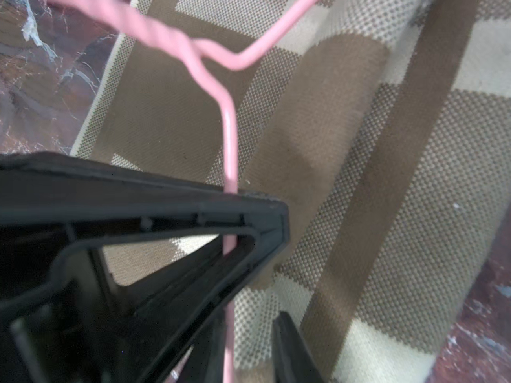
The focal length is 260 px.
1. State the up/down offset of the fabric near x=398, y=103 from the gripper's pointing line in the gripper's own frame.
Up by 0.057m
2. how should u move the fingers to reach the thin brown strip near x=393, y=162 (side, height, depth)
Right by 0.073m, up by 0.033m and forward by 0.060m
3. Which way is the fabric near x=398, y=103 from the fingertips, left or right, and how far?
Right by 0.078m
4. tcp to the fabric near x=398, y=103 along the approach axis, how far
Approx. 0.077m
